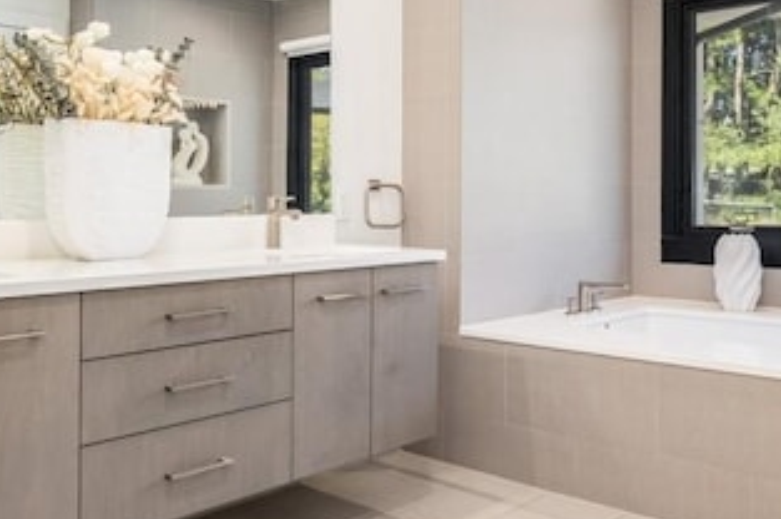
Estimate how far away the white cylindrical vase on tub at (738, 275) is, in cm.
368.0
